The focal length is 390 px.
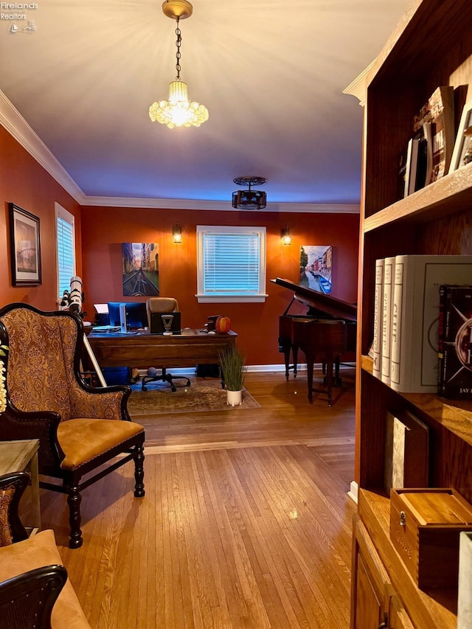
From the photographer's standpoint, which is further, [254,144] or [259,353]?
[259,353]

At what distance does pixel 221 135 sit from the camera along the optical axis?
336 cm

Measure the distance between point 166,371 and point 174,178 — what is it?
2.99 m

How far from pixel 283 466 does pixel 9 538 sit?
2.06 m

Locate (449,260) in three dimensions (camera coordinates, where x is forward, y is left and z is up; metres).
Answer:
(0.86, -0.47, 0.12)

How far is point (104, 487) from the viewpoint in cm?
281

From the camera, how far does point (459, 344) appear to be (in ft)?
2.68

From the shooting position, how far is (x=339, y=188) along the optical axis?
5.23m

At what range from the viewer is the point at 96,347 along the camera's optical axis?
4426mm

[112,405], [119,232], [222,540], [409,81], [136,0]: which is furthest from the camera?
[119,232]

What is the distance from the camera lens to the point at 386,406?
1.28m

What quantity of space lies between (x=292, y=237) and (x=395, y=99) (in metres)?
5.23

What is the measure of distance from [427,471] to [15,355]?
224cm

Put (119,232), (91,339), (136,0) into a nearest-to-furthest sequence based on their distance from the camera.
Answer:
(136,0)
(91,339)
(119,232)

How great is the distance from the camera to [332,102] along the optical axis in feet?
9.02

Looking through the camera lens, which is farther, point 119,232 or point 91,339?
point 119,232

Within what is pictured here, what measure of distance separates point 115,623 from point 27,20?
9.13ft

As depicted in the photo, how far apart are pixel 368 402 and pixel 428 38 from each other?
1027 mm

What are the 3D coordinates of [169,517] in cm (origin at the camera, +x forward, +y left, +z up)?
(243, 41, -125)

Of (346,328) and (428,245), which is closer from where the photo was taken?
(428,245)

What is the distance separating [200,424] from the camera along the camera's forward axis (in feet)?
13.1

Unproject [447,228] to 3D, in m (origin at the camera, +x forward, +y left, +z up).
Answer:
(1.10, -0.59, 0.24)

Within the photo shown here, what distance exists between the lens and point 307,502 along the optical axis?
259cm
